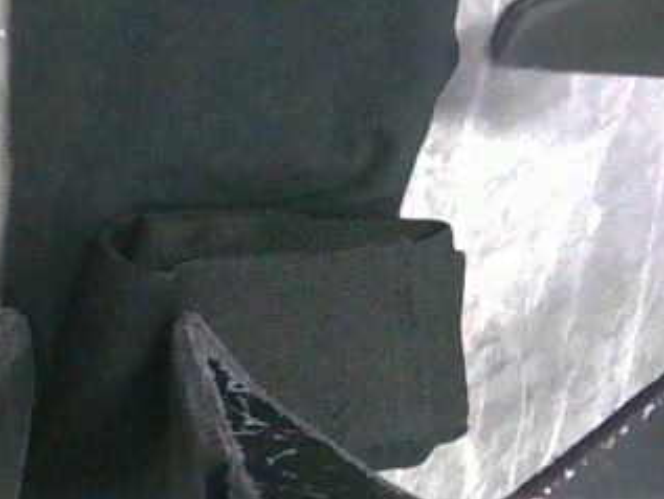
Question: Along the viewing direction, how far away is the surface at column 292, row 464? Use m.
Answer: Roughly 0.086 metres.

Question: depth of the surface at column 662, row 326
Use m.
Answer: Looks like 0.367 metres.

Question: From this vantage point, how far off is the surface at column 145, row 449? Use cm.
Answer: Close to 15.5 centimetres.

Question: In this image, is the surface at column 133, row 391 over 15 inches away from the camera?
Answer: No.

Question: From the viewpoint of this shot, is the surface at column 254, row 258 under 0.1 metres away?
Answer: No.

